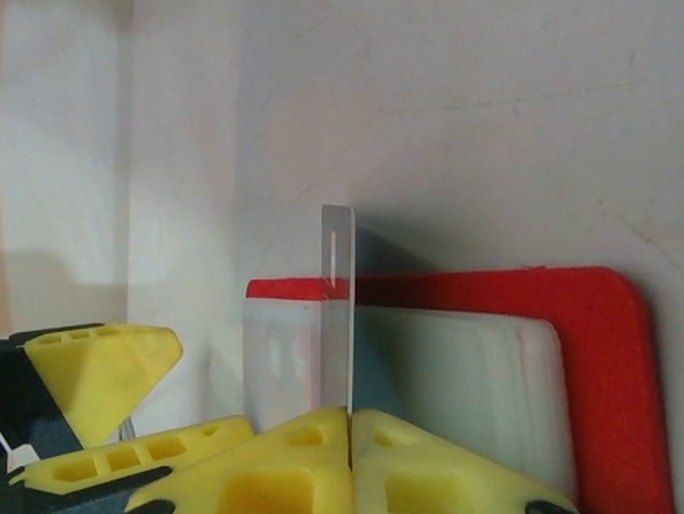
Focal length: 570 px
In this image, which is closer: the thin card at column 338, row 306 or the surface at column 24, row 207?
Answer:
thin card at column 338, row 306
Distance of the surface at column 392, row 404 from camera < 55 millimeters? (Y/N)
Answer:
N
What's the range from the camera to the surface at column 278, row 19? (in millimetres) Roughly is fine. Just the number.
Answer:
185
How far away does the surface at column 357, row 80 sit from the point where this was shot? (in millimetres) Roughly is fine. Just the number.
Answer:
137
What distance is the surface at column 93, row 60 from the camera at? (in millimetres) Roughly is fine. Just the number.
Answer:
588
